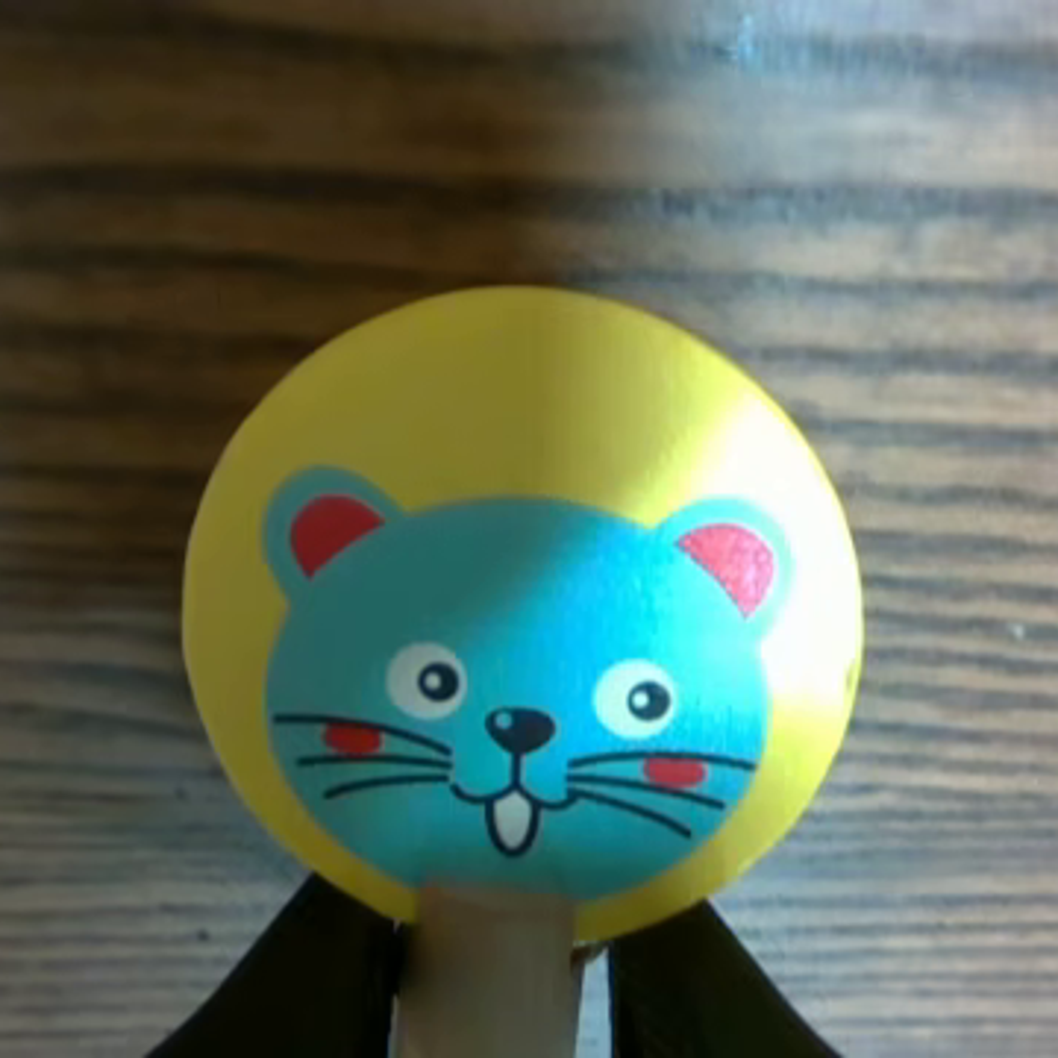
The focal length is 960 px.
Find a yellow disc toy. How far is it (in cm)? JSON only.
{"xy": [524, 589], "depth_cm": 6.5}
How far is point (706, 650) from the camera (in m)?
0.066
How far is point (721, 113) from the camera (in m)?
0.068
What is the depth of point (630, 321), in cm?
6.0
